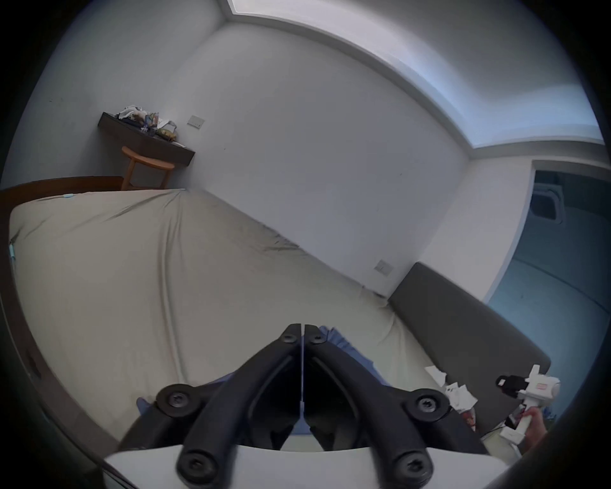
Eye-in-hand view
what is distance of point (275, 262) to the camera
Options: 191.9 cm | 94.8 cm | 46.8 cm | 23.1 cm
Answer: 94.8 cm
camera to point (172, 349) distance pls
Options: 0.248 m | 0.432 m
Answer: 0.248 m
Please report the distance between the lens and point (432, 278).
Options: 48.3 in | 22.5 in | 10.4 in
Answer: 48.3 in
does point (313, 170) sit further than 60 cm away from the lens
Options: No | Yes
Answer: Yes
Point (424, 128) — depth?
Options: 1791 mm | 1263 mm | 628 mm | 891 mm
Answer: 1263 mm
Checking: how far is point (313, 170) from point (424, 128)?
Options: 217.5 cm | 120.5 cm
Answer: 120.5 cm
